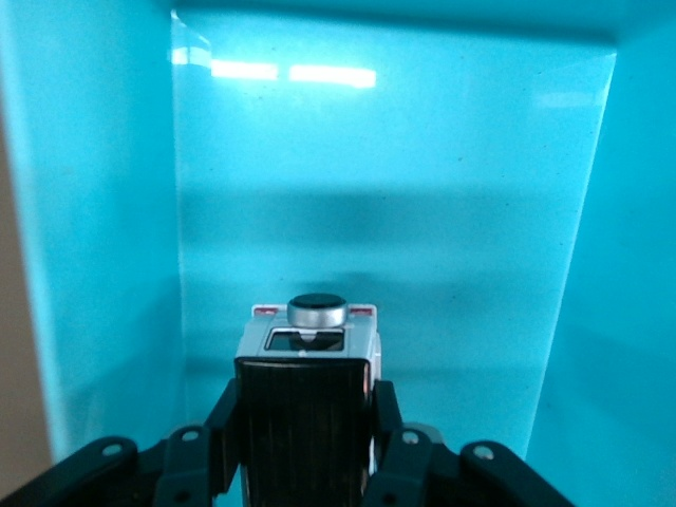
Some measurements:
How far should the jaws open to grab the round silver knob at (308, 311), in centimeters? Around 2.2 cm across.
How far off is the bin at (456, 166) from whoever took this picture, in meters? I'd estimate 0.215 m.
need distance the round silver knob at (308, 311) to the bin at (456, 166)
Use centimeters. About 12.0 cm.
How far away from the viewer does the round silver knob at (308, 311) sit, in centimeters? About 14.7 cm.
